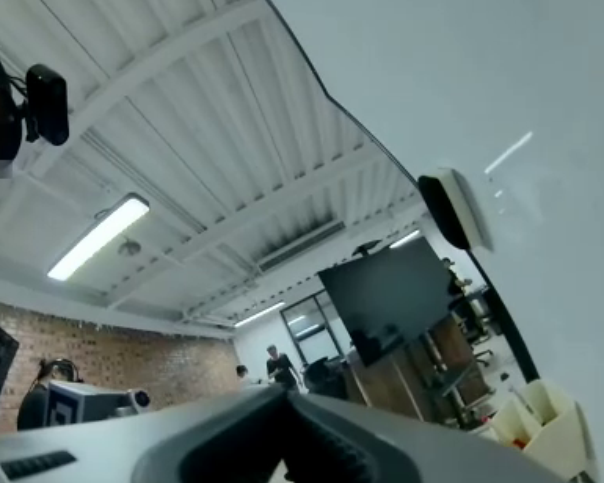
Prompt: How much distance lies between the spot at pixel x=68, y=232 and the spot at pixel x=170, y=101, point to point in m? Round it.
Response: 1.5

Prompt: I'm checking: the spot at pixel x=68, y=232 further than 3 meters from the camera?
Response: No.

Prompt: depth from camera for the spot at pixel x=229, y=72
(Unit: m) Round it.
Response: 1.4

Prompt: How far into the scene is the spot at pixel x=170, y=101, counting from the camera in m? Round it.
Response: 1.4

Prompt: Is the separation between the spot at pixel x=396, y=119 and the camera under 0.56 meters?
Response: Yes.

